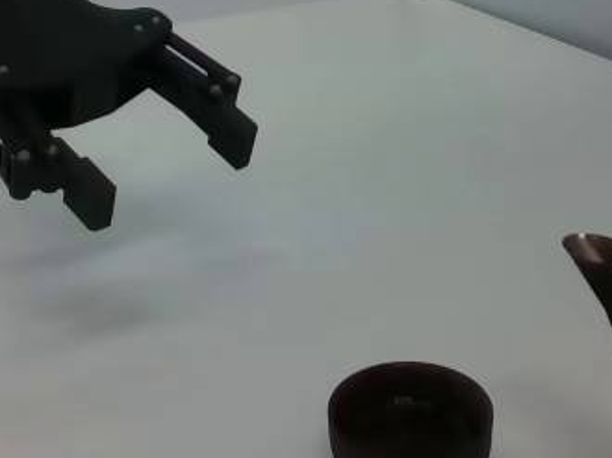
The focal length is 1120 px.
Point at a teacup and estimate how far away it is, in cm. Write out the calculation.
Pixel: (410, 434)
Opposite edges: (331, 440), (490, 440)
Size in the image = 490 − 331 = 159 px
Real size ≈ 4.8 cm
Depth = focal length × real size / size in the image = 1120 × 4.8 / 159 = 33.8 cm
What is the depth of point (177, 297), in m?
0.48
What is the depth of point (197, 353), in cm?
43.9
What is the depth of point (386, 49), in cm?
82.1
